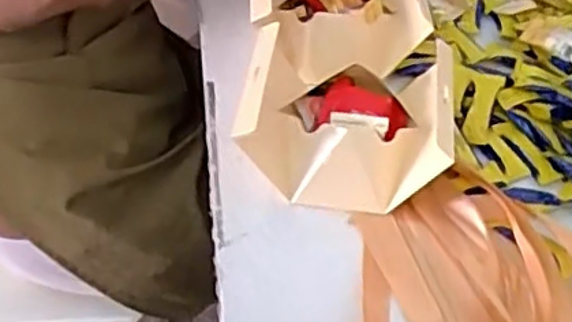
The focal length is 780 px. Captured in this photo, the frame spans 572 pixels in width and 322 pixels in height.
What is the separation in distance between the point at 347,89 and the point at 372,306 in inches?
6.89

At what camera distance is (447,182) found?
58.0cm

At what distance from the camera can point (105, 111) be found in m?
0.749

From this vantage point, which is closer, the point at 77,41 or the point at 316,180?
the point at 316,180

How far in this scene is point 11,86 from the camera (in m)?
0.711

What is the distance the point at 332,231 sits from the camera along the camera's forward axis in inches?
21.83

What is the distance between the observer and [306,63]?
2.174 feet

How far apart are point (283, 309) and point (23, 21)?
361 mm

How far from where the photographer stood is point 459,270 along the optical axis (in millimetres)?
536

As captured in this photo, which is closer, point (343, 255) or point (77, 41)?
point (343, 255)

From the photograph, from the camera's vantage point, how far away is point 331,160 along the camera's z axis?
1.874 ft

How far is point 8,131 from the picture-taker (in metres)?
0.722

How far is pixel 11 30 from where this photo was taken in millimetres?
694

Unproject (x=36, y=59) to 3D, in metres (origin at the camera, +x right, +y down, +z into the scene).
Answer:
(-0.222, -0.092, 0.712)

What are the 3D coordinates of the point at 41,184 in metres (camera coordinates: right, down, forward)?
(-0.224, 0.021, 0.742)

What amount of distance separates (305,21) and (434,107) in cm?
16.2

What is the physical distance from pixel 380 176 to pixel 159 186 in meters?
0.268

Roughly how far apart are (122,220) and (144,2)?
22.9 cm

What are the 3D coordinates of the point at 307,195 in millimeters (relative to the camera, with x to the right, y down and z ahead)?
(17, 25, 575)

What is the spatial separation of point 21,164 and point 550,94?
0.478 metres
